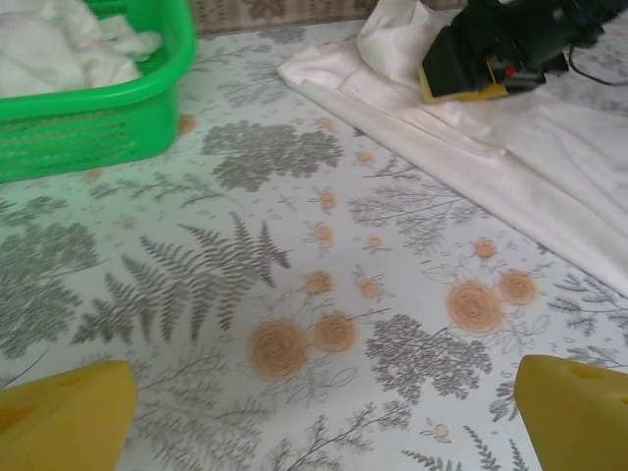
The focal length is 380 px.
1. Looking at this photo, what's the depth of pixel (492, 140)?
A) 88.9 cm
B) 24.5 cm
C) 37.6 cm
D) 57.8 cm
C)
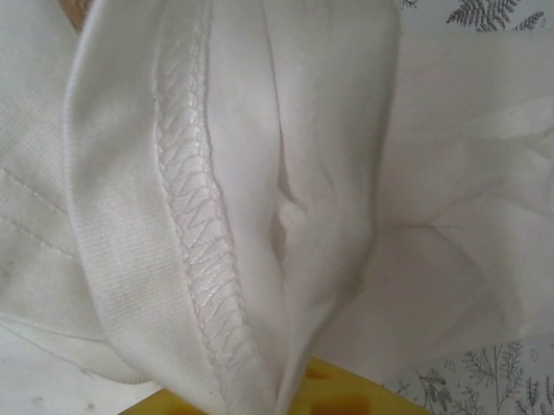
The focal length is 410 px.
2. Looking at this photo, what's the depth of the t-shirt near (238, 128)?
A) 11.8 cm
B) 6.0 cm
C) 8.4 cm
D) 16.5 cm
C)
